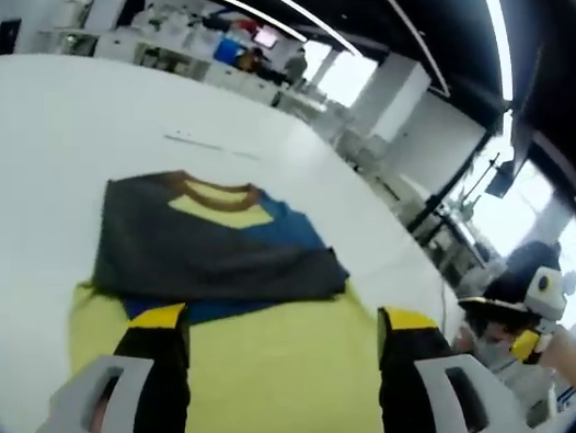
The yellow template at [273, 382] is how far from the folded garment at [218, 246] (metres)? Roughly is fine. About 0.16 meters, straight-line.
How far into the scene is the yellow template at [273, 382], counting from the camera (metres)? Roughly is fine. It's about 0.17 meters away.
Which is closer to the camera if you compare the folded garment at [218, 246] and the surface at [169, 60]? That's the folded garment at [218, 246].
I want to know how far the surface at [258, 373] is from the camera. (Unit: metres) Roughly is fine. The surface at [258, 373] sits about 0.17 meters away.
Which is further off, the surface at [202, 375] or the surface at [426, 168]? The surface at [426, 168] sits farther back.
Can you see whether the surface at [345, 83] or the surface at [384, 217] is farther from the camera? The farther one is the surface at [345, 83].
